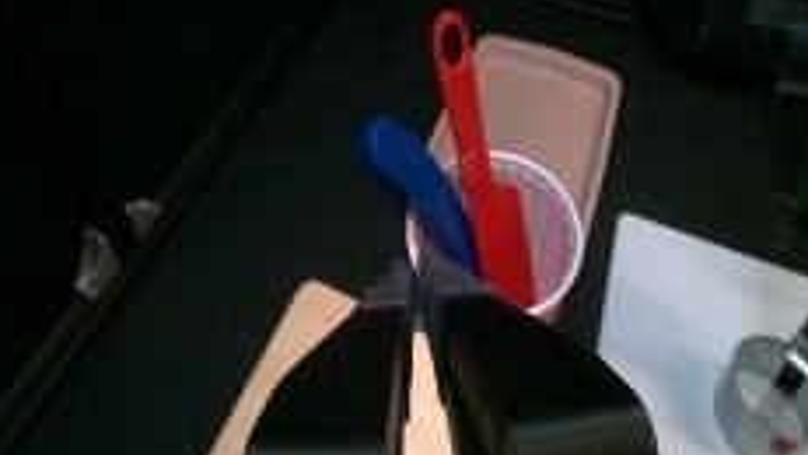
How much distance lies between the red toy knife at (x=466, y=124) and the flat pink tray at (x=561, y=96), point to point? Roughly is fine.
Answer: 254 mm
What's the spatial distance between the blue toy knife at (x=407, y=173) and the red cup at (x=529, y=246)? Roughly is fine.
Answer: 104 mm
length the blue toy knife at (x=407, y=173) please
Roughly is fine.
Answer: 91 mm
